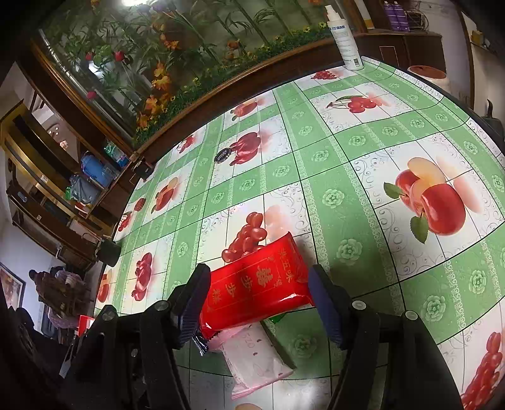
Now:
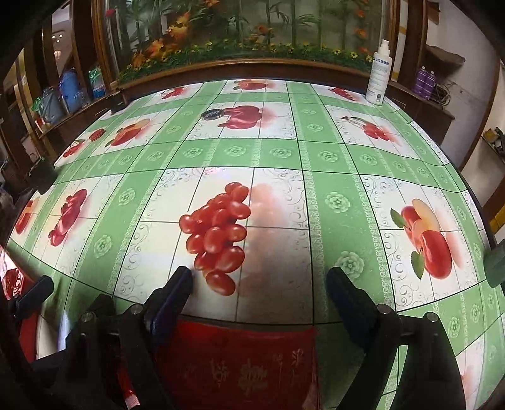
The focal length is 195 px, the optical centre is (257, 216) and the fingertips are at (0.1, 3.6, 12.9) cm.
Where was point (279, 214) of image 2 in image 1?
[288, 227]
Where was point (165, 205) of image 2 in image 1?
[210, 247]
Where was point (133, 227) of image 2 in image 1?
[193, 269]
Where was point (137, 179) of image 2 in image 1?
[185, 233]
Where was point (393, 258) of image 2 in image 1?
[390, 232]
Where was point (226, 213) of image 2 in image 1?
[250, 239]
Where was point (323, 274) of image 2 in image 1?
[327, 264]
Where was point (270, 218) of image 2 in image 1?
[282, 232]
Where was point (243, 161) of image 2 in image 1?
[255, 191]
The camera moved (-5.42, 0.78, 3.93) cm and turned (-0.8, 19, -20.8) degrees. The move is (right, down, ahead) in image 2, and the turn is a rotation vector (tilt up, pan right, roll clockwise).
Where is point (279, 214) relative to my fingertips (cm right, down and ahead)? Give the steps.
In image 1: (288, 227)
Lens distortion: small
With the camera's turn undone = (288, 227) rotated by (0.8, -19, 20.8) degrees = (219, 223)
Shift in x = 219 - 279 = -60 px
Pixels from centre = 219 - 257 = -38 px
Depth = (focal length * move right - pixels from centre * move ahead) / shift = (195 * (-5.42) - (-38) * 3.93) / (-60) = (-1056.9 - (-149.34)) / (-60) = -907.56 / (-60) = 15.1 cm
Right of the camera = (x - centre x) * depth / focal length = (279 - 257) * 15.1 / 195 = 1.7 cm
Down from the camera = (y - centre y) * depth / focal length = (214 - 216) * 15.1 / 195 = -0.2 cm
Offset = (right, down, depth) - fingertips = (1.7, -0.2, 15.1) - (0.1, 3.6, 12.9) = (1.6, -3.8, 2.2) cm
Would the fingertips close on that exact spot? no
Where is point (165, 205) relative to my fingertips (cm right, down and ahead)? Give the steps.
In image 1: (210, 247)
Lens distortion: too large to triangulate
Depth by eye ≈ 15.7 cm
Right of the camera ≈ -8.0 cm
Down from the camera ≈ -1.0 cm
Offset = (right, down, depth) - fingertips = (-8.0, -1.0, 15.7) - (0.1, 3.6, 12.9) = (-8.1, -4.6, 2.8) cm
Would the fingertips close on that exact spot? no
